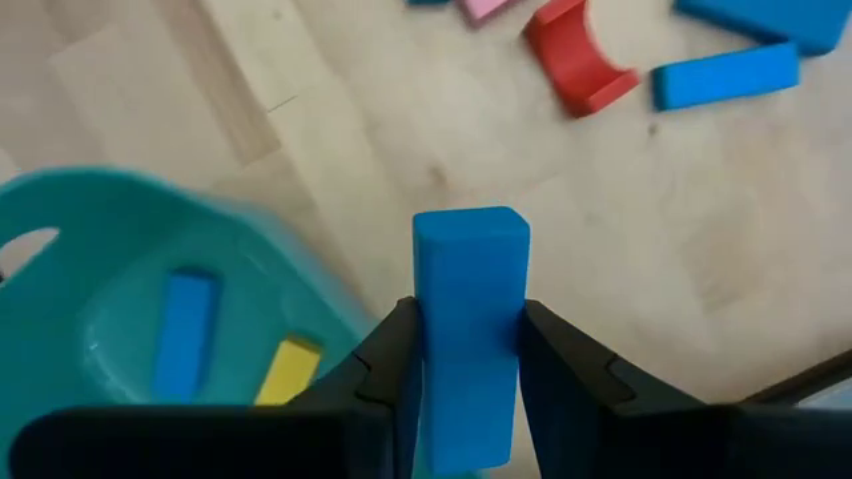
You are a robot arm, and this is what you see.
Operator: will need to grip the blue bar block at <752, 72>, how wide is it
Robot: That'd be about 24 mm.
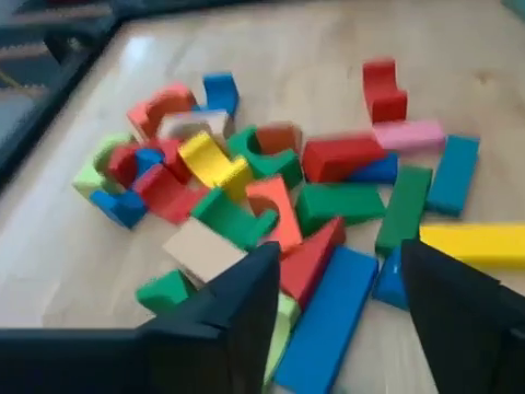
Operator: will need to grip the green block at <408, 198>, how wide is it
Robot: That'd be about 23 mm.
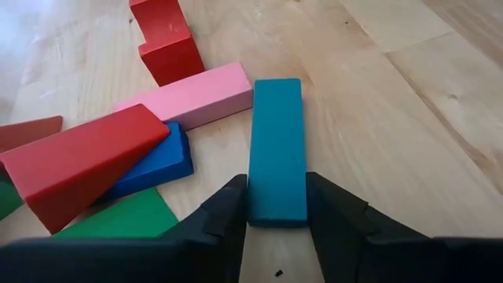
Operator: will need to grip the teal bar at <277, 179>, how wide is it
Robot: That'd be about 24 mm.
